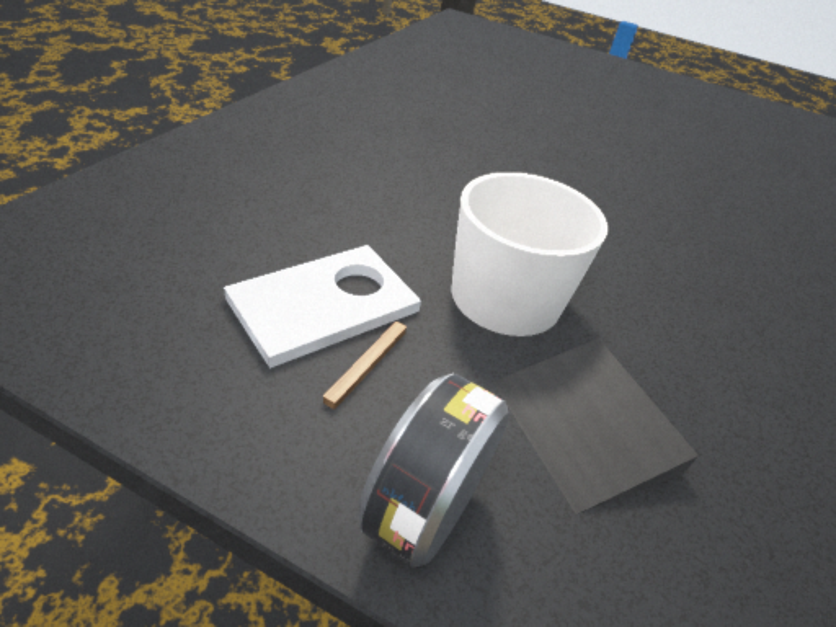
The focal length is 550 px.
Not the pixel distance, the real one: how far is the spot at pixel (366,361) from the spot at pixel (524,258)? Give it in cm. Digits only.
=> 11.8
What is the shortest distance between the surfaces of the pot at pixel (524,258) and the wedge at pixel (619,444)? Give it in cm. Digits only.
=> 2.9
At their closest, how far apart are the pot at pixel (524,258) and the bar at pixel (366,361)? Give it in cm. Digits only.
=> 4.9
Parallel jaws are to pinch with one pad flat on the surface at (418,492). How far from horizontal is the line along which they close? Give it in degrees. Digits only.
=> 42
